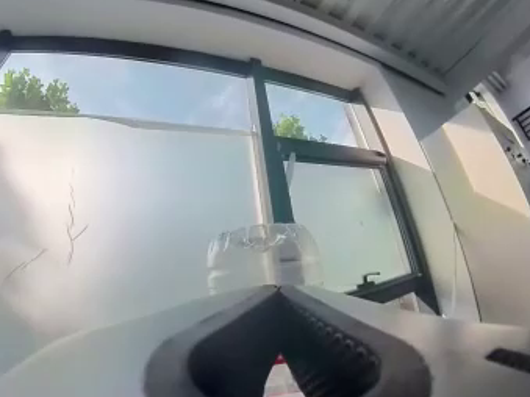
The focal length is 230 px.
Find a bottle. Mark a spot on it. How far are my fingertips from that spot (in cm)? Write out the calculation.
Where the fingertips would meet: at (291, 281), depth ≈ 11.0 cm
Bottle: at (263, 250), depth ≈ 40.9 cm
Ahead = object depth - fingertip depth = 40.9 - 11.0 = 29.9 cm
Right of the fingertips ≈ -2.9 cm
Down from the fingertips ≈ 8.7 cm
Straight-line distance = sqrt(ahead^2 + right^2 + down^2) = sqrt(29.9^2 + (-2.9)^2 + 8.7^2) = 31.3 cm
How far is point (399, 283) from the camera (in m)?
1.139
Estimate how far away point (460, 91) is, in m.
2.066
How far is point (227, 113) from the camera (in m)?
1.301
